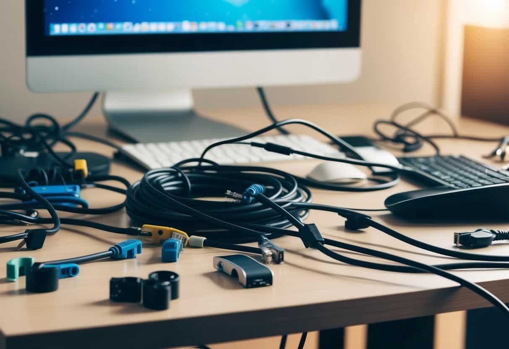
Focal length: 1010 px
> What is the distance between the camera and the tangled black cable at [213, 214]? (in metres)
0.925 m
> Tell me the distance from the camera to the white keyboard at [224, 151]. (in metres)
1.222 m
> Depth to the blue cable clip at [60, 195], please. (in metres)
1.004 m
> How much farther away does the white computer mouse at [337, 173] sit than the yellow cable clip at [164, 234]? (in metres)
0.194 m
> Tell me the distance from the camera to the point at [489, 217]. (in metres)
0.981 m
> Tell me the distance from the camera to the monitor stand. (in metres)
1.403 m
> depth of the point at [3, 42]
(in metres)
1.508 m
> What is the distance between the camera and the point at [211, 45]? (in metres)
1.317 m
